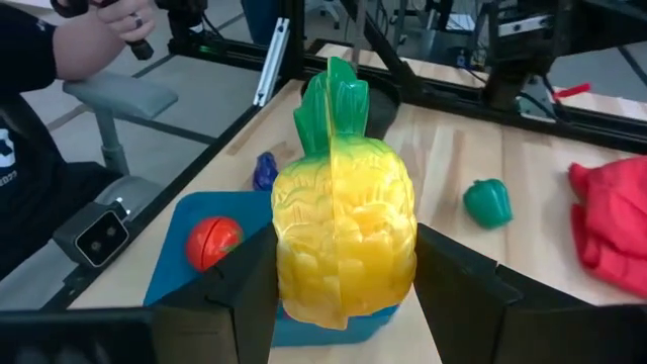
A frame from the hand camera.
Point to a red tomato, then give the depth in meters. [211, 243], 0.287m
Is a person in the frame? yes
